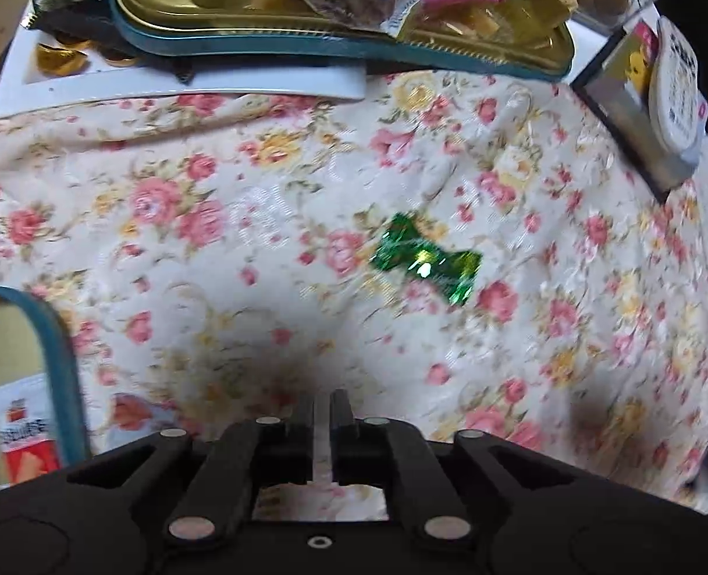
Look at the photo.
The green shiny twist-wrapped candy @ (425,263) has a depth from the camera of 9.0 in.
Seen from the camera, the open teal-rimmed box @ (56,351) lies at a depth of 6.6 in.
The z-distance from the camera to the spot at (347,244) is 8.8 in.
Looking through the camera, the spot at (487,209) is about 9.6 in away.
